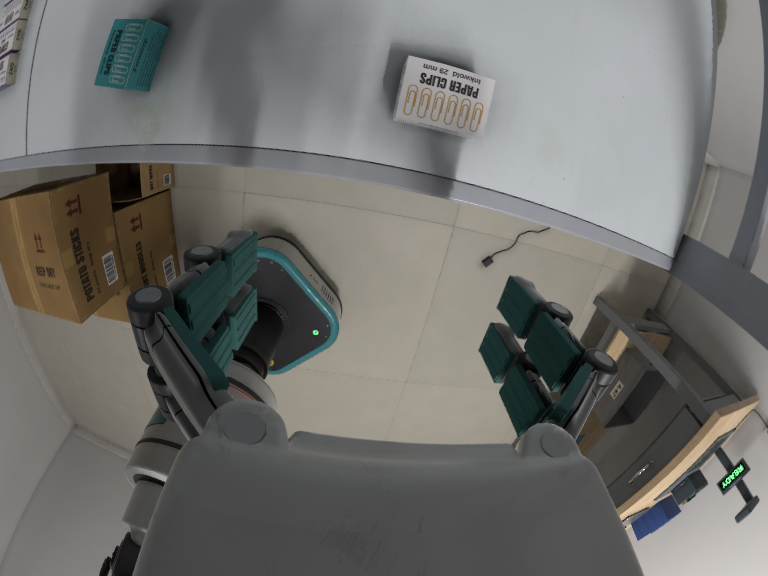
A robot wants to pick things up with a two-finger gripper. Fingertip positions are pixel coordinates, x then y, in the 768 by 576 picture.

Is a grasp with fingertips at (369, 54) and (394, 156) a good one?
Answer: No

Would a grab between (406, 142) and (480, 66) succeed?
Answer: Yes

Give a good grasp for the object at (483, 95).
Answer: [[428, 145], [448, 58]]

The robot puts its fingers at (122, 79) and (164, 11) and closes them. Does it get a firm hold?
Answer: No

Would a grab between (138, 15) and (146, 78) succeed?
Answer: No

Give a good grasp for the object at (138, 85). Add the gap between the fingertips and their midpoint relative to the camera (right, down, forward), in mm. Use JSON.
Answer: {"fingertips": [[137, 108], [142, 8]], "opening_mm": 86, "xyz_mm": [-182, -171, 133]}

